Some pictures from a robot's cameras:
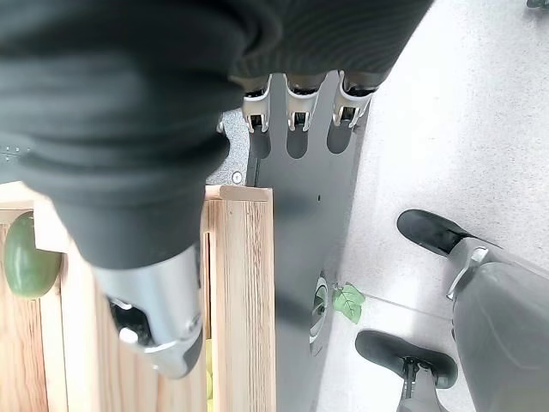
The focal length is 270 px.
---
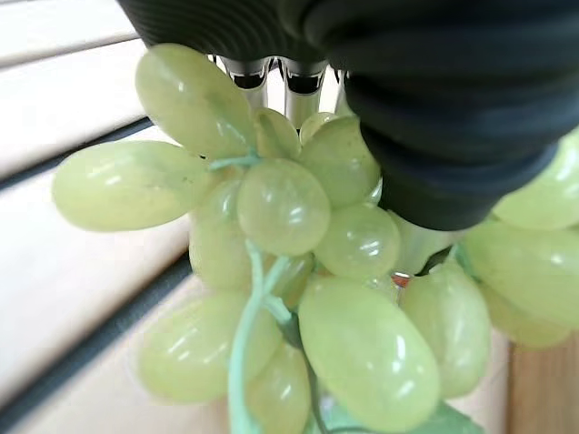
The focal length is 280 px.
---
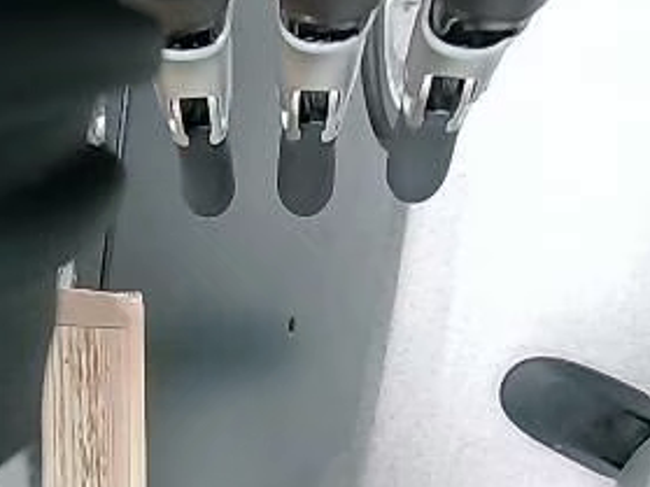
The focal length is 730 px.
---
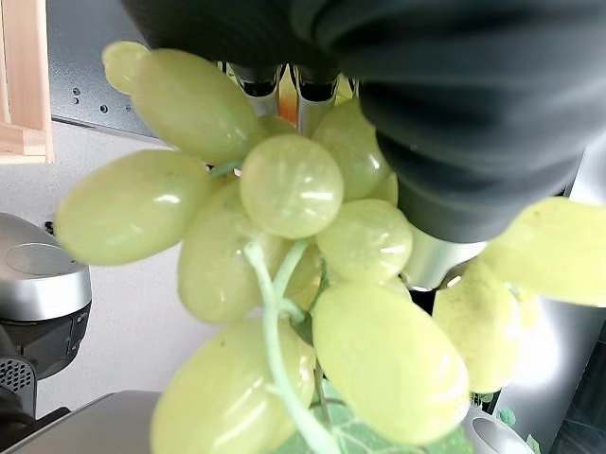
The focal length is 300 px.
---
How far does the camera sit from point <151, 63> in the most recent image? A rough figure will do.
About 73 millimetres
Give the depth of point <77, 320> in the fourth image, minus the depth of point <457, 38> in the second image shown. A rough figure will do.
275 millimetres
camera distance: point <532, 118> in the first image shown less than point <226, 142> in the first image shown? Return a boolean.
False
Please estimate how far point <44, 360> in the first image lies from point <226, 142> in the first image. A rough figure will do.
About 370 millimetres
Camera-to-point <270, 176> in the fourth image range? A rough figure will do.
About 67 millimetres
